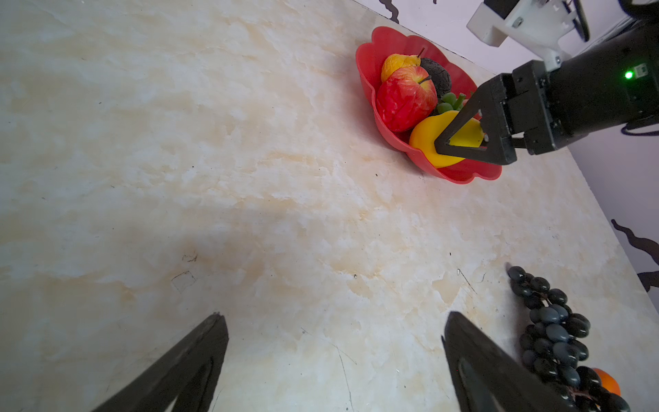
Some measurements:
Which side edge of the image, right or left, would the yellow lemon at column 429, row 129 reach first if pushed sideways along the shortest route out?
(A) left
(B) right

(B) right

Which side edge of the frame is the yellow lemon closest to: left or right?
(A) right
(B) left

(A) right

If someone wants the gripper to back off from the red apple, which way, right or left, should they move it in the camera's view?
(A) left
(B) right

(A) left

